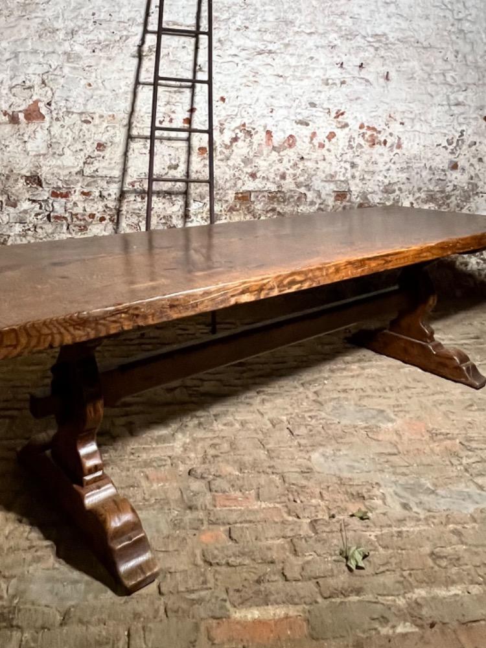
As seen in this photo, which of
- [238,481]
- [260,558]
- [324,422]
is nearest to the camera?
[260,558]

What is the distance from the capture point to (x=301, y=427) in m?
2.31

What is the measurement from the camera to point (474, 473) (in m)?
2.00

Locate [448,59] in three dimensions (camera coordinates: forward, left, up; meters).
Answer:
(3.81, -1.39, 1.79)

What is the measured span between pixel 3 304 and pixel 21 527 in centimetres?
79

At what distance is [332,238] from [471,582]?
129cm

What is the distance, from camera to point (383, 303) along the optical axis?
9.16ft

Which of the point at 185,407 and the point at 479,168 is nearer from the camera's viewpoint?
the point at 185,407

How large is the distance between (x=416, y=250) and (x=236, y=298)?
91cm

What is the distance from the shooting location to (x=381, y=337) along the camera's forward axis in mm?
3086

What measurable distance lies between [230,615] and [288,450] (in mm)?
793

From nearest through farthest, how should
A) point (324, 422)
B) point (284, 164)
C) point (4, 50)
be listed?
point (324, 422)
point (4, 50)
point (284, 164)

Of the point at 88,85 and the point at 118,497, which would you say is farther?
the point at 88,85

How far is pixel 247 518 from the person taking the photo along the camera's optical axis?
1.75m

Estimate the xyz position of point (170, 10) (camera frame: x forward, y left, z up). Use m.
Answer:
(3.32, 0.43, 1.85)

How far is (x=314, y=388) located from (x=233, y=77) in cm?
205

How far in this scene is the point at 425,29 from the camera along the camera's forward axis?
3723 millimetres

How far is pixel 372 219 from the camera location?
2832mm

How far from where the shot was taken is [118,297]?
1338 mm

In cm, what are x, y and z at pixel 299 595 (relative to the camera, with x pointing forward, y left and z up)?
(146, -15, -71)

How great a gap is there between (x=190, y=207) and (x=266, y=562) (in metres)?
2.52

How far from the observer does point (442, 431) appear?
228cm

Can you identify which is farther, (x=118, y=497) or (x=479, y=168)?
(x=479, y=168)
